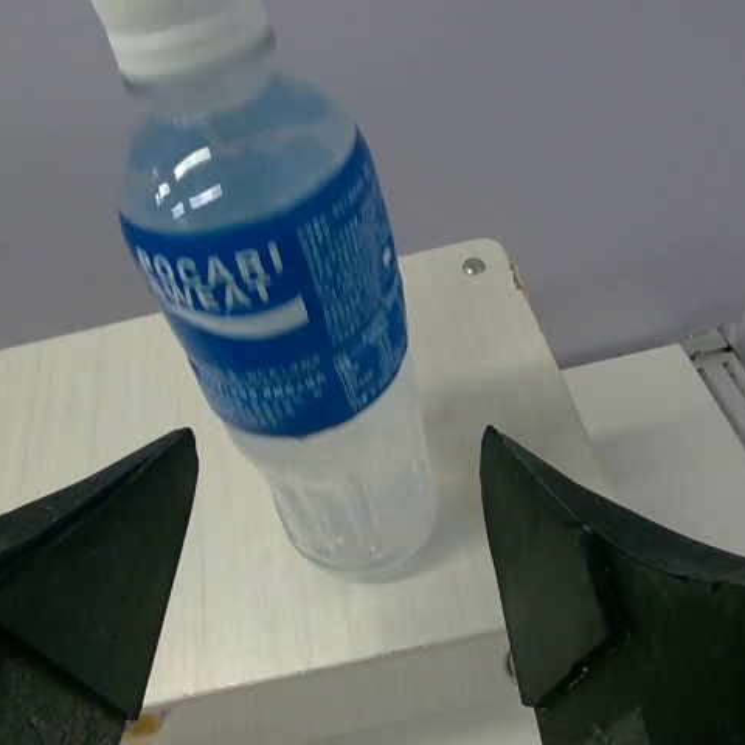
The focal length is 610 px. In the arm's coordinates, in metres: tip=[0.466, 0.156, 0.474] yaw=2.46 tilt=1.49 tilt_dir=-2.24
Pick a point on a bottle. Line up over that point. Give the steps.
Bottle: at (256, 224)
Going straight down, the gripper lands at: (336, 447)
Error right in the picture ≈ -0.004 m
Error up in the picture ≈ 0.014 m
Picture right, in the arm's axes = (cos(yaw), sin(yaw)) = (cos(2.46), sin(2.46)) = (-0.777, 0.630)
Picture up, in the arm's axes = (-sin(yaw), cos(yaw)) = (-0.630, -0.777)
Move = error right * picture right + error up * picture up = -0.004 * (-0.777, 0.630) + 0.014 * (-0.630, -0.777) = (-0.006, -0.013) m
Goal = tip + move = (0.466, 0.156) + (-0.006, -0.013) = (0.460, 0.143) m
Length of the move = sqrt((-0.006)^2 + (-0.013)^2) = 0.014 m
Lined up before the move (within 0.02 m)? 0.014 < 0.02, so yes
